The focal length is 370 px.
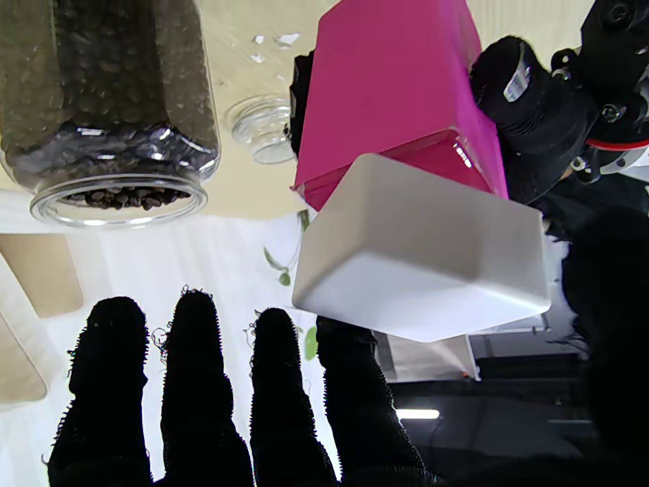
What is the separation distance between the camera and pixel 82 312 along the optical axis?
0.49 metres

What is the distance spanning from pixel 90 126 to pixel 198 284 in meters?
0.58

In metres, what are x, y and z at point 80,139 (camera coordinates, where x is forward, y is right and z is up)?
(0.162, -0.114, 0.049)

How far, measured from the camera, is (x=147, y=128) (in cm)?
17.3

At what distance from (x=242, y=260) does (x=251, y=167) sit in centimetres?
34.6

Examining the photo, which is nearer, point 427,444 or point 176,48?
point 176,48

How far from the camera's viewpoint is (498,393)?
3850 mm

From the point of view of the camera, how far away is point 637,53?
6.78 inches

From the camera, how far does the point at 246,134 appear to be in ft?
1.33

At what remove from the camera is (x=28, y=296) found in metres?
0.43

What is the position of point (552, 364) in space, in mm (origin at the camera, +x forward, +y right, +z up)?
(3769, 2184, -1164)

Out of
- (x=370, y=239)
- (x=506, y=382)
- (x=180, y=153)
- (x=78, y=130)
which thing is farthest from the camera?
(x=506, y=382)

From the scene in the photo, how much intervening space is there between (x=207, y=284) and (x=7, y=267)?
0.35m

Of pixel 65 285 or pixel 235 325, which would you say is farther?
pixel 235 325

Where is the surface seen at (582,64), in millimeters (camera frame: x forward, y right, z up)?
(192, 126, 88)

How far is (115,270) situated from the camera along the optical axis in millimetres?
559

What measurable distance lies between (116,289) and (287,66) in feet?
1.40

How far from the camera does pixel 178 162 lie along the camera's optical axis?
0.20m

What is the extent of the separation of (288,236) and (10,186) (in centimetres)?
70.3

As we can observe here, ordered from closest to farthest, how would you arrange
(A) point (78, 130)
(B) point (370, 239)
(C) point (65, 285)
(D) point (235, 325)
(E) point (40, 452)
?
(B) point (370, 239), (A) point (78, 130), (E) point (40, 452), (C) point (65, 285), (D) point (235, 325)

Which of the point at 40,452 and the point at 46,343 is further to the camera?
the point at 46,343

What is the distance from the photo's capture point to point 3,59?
0.17m

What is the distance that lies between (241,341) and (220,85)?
562mm
